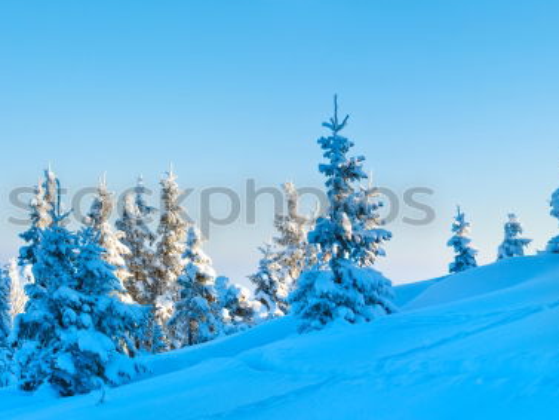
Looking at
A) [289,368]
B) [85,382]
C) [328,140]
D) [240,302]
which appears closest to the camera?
[289,368]

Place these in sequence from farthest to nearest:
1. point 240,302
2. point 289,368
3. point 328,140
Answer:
1. point 240,302
2. point 328,140
3. point 289,368

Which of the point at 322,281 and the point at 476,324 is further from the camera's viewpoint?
the point at 322,281

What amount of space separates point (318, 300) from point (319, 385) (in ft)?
39.7

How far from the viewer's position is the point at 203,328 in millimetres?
32805

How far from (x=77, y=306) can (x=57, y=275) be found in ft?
3.34

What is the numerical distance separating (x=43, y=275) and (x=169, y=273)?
1942 centimetres

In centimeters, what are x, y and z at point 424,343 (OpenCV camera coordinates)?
(212, 202, 1026)

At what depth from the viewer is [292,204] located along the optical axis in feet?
134

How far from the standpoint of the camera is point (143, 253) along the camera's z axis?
3650 centimetres

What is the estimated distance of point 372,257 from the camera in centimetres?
2238

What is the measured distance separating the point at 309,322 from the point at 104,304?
7145mm

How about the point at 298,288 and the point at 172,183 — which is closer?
the point at 298,288

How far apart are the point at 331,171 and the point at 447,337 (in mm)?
11326

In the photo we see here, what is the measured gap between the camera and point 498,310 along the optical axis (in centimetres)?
1258

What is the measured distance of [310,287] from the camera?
2158 cm

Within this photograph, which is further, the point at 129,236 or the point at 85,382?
the point at 129,236

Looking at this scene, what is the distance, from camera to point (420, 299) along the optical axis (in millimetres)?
26169

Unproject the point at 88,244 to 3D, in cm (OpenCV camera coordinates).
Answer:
(-539, 96, 1756)

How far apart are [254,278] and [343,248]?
15.5 metres

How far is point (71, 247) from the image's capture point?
56.4 feet

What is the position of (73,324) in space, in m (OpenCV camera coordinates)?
(-5.65, 3.12, 17.05)

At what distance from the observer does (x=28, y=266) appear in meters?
17.6
